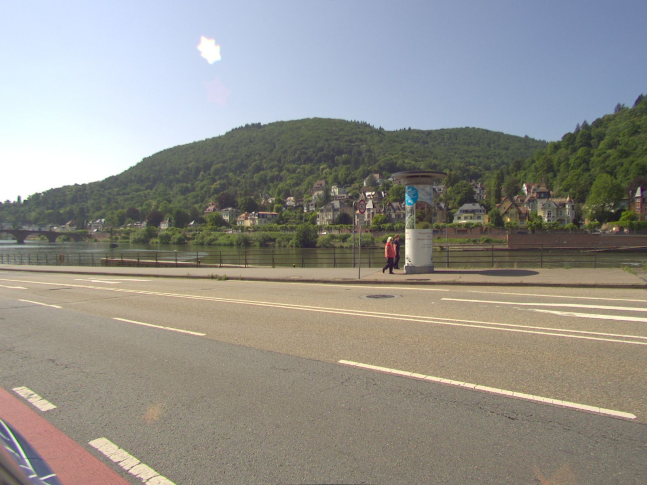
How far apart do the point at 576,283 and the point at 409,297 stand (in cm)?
584

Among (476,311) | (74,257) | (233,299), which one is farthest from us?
(74,257)

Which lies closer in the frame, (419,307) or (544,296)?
(419,307)

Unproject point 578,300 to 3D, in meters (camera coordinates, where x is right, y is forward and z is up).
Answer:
(6.52, 10.14, -1.45)

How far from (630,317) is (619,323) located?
2.95 feet

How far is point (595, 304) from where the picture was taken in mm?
9405

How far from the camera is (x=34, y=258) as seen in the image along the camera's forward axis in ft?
127

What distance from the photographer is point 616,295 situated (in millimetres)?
10879

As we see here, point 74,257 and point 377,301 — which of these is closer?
point 377,301

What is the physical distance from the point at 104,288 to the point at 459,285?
13593 millimetres

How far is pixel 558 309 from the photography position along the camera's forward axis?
8.86 metres

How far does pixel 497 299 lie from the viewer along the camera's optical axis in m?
10.6

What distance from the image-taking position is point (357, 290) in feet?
45.0

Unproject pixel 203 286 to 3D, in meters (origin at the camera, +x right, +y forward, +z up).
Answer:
(-4.85, 16.49, -1.73)

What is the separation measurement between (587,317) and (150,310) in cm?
963

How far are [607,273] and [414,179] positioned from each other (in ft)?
26.1

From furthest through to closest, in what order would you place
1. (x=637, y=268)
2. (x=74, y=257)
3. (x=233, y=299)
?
(x=74, y=257), (x=637, y=268), (x=233, y=299)

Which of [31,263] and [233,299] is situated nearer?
[233,299]

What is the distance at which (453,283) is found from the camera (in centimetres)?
1429

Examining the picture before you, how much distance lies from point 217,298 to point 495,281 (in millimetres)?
9283

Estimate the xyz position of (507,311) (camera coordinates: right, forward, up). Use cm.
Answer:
(408, 881, -147)

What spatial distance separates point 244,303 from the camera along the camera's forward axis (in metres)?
10.8

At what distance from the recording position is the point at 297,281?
17233 mm
